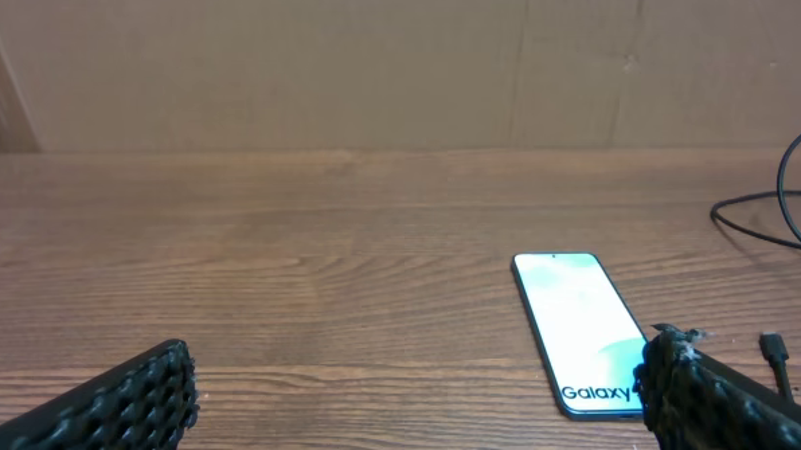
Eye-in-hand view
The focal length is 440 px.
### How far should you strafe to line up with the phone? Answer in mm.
The left/right gap between the gripper fingers and the phone measures 129 mm to the right.

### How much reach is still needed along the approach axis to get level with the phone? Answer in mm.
Only counting the approach direction, the phone is forward of the fingertip plane by 162 mm.

